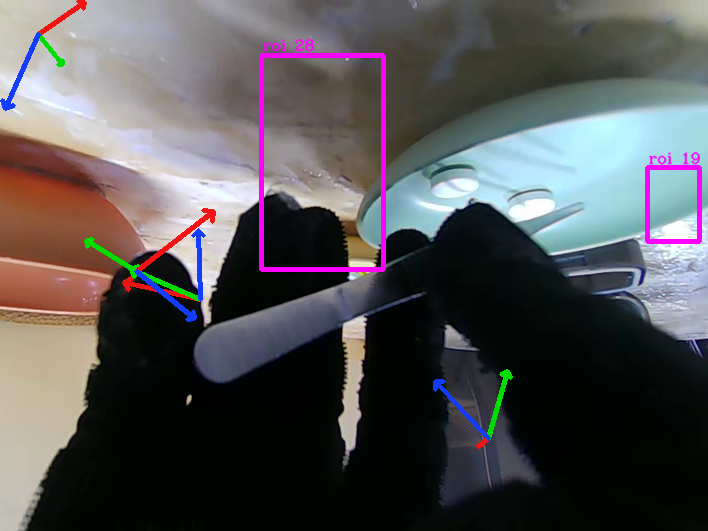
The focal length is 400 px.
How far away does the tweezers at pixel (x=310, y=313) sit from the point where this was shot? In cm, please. Estimated at 7.8 centimetres.
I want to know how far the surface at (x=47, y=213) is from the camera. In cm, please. I'd say 10.9 centimetres.
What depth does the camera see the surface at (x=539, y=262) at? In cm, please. Estimated at 7.5 centimetres.
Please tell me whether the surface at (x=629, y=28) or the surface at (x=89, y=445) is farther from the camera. The more distant is the surface at (x=629, y=28).
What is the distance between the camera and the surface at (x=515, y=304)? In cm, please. About 7.0 centimetres from the camera.
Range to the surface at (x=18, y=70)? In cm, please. Looks like 8.4 centimetres.
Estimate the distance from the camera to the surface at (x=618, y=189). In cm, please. That's 14.4 centimetres.
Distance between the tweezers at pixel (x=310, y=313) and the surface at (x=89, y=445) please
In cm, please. About 4.5 centimetres apart.
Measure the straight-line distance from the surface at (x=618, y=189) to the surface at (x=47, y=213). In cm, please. About 18.0 centimetres.
